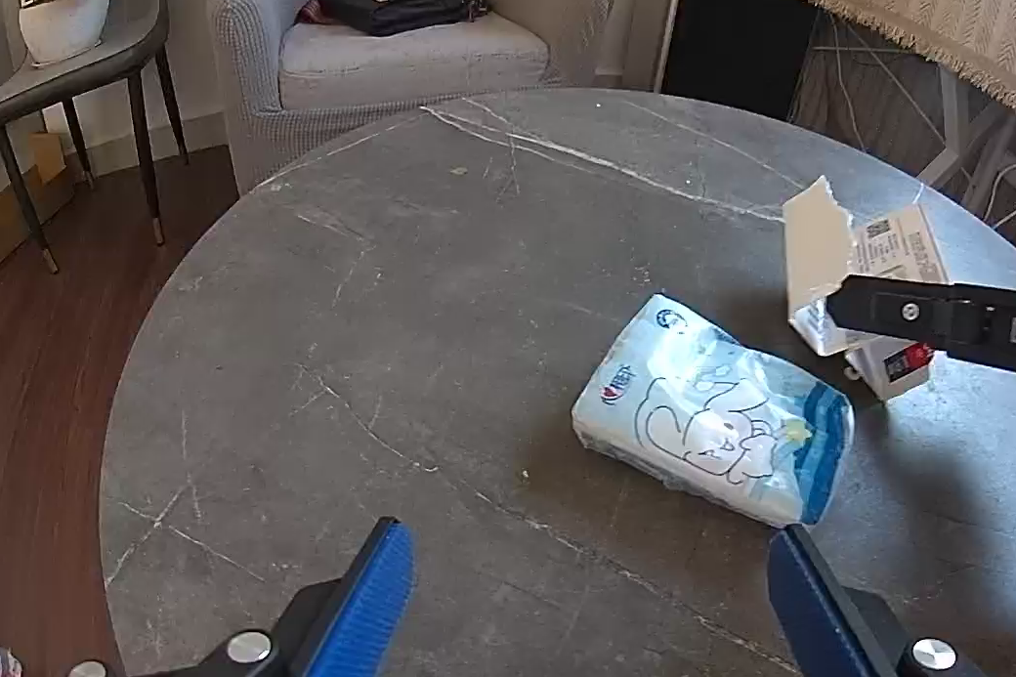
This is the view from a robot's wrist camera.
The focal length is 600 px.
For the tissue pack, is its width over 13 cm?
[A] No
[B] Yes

[A]

